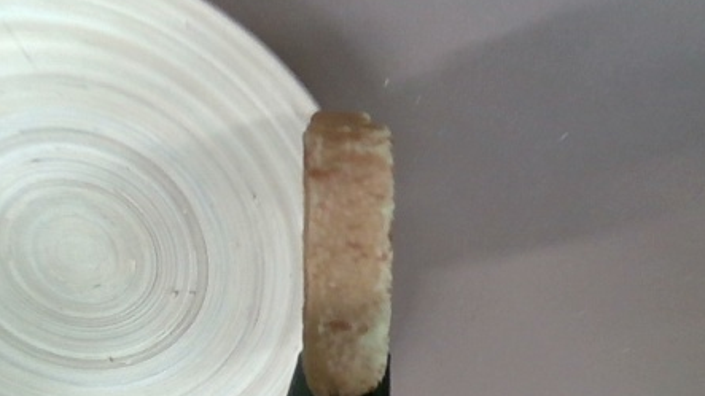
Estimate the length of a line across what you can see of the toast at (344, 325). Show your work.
Physical size: about 1.7 cm
Opposite edges: (304, 325), (389, 326)
Size in pixels = sqrt((389 - 304)^2 + (326 - 325)^2) = 85 px
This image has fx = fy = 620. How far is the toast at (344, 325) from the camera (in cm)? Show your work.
Depth = focal length * physical size / size in pixels = 620 * 1.7 / 85 = 12.4 cm
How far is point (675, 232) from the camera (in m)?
0.320
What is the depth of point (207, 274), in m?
0.302
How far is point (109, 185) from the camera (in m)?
0.288
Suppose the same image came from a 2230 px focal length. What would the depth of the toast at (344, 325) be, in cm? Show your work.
Depth = focal length * physical size / size in pixels = 2230 * 1.7 / 85 = 44.6 cm
